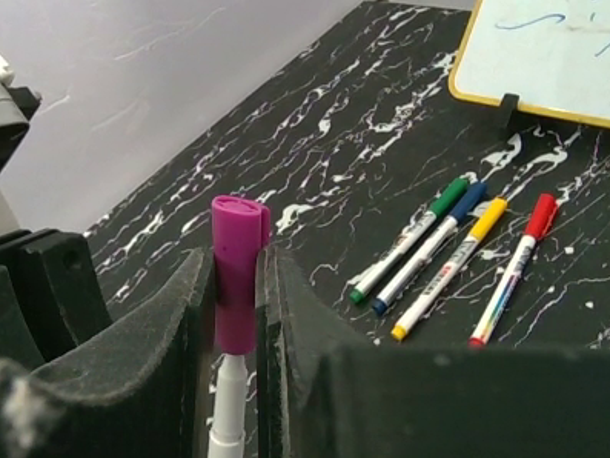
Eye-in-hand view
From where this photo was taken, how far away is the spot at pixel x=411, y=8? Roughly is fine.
0.79 meters
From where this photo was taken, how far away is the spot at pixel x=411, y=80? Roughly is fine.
0.67 meters
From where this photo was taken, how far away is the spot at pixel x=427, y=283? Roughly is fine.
0.47 meters
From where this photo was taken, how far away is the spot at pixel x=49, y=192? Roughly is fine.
0.74 meters
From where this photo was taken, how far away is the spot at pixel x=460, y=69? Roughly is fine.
0.57 meters
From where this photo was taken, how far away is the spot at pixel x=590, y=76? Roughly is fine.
0.48 meters
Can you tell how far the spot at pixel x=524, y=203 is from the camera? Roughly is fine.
0.49 meters
